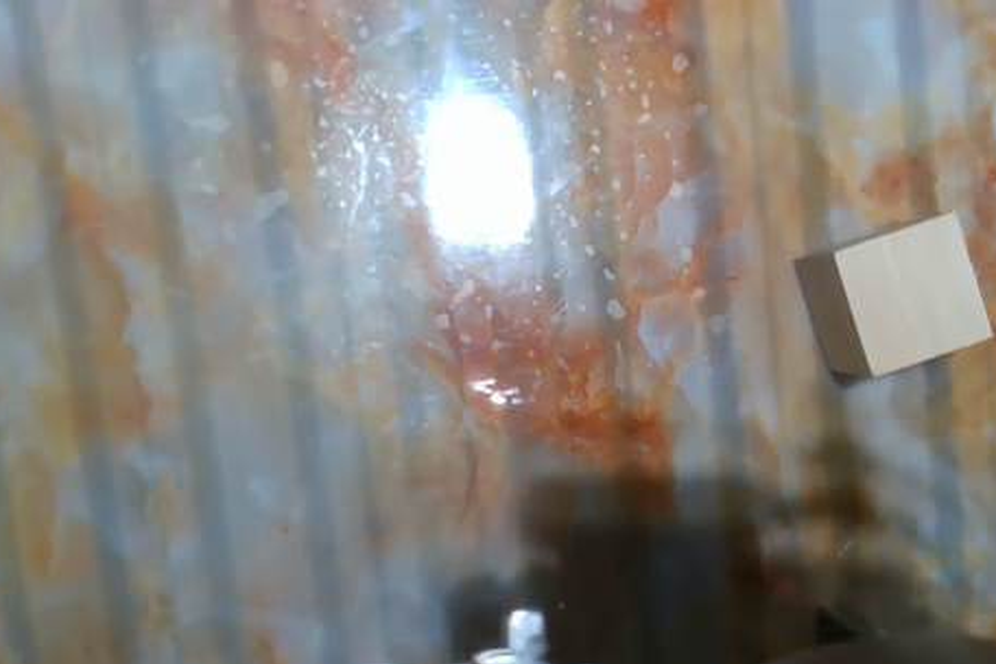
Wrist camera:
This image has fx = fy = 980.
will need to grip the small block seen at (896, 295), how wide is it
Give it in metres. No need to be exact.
0.06 metres
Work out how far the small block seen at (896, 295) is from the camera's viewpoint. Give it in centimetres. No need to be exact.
37 centimetres
